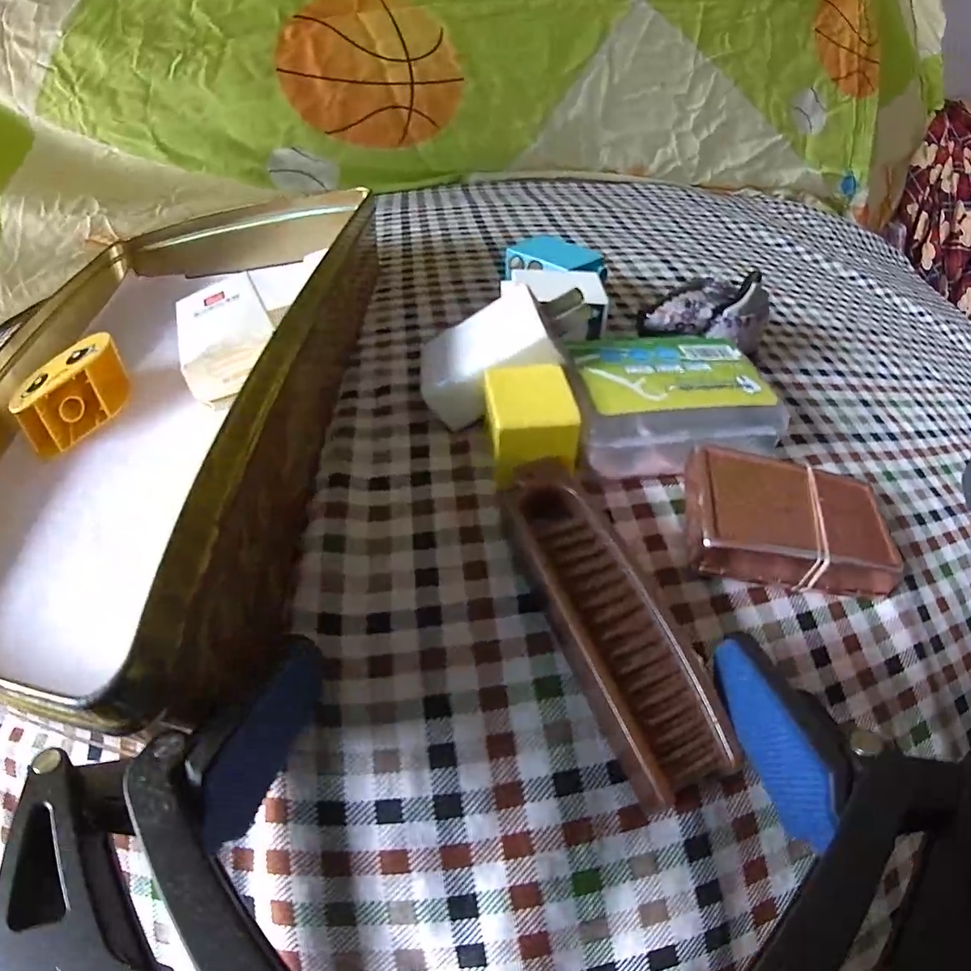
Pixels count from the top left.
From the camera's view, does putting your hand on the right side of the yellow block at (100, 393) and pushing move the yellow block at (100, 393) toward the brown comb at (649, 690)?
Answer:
no
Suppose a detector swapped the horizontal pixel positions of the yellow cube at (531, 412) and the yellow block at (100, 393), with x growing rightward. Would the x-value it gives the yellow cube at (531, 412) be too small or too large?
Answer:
too small
